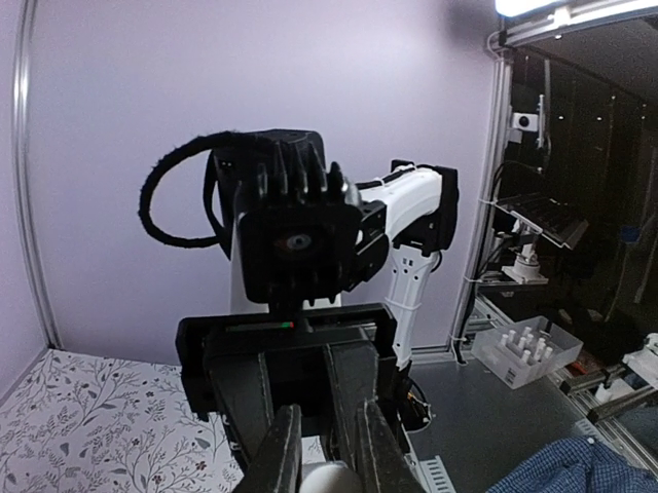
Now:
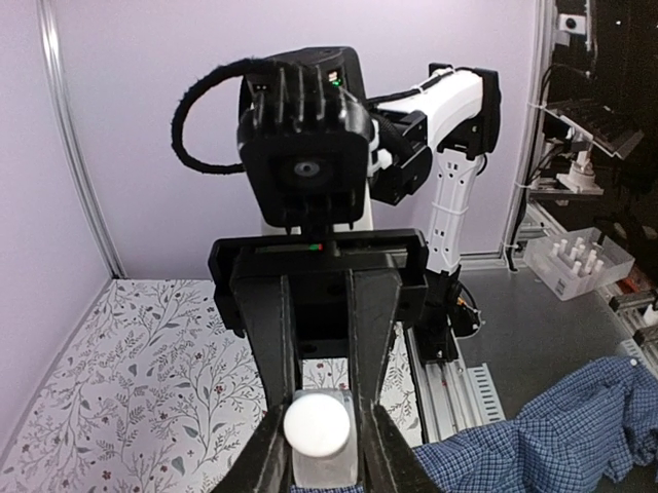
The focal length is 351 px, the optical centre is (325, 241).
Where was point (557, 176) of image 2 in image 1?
[503, 268]
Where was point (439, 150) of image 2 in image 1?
[395, 245]
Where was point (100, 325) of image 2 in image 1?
[32, 395]
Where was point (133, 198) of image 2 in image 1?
[78, 267]
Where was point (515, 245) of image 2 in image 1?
[463, 338]
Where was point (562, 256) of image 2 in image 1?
[511, 346]
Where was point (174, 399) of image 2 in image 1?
[108, 485]
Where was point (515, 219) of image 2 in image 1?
[464, 312]
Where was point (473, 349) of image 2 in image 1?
[425, 442]
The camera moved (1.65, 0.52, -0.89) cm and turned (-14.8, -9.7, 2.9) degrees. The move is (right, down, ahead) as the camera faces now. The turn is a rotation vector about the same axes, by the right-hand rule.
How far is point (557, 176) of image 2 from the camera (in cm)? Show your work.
Same point in image 1: (503, 268)
Lens distortion: too large to triangulate
Depth ≈ 116.9 cm
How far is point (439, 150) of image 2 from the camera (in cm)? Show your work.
Same point in image 1: (395, 245)
Lens distortion: too large to triangulate
Depth ≈ 47.4 cm
